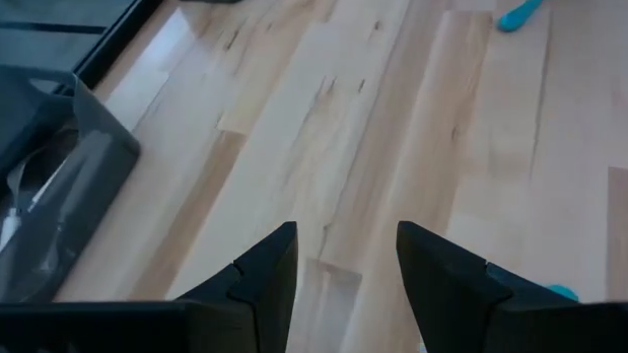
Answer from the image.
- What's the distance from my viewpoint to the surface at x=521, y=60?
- 262 mm.
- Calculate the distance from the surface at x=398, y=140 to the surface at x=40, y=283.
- 294 mm.
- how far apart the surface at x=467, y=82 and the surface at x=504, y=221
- 119 mm.
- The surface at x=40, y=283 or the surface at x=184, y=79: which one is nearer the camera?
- The surface at x=40, y=283.
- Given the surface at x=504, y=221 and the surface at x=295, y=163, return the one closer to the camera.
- The surface at x=504, y=221.
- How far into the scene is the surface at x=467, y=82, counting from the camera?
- 264 mm.
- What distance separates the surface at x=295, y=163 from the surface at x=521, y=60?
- 201 mm.
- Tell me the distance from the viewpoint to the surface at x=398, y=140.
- 254 mm.
